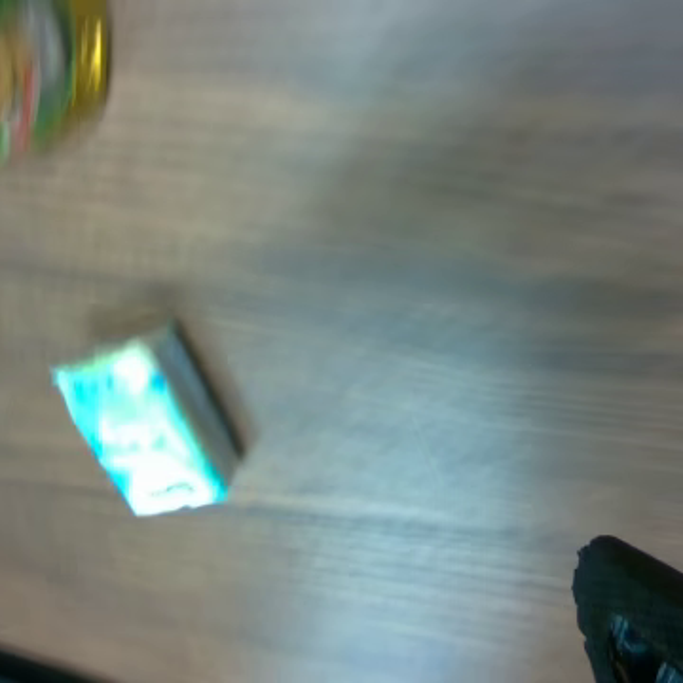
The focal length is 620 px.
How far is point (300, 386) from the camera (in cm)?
24.7
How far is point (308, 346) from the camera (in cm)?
23.7
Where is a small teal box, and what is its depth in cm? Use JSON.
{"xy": [147, 441], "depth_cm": 24.5}
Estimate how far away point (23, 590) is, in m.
0.38
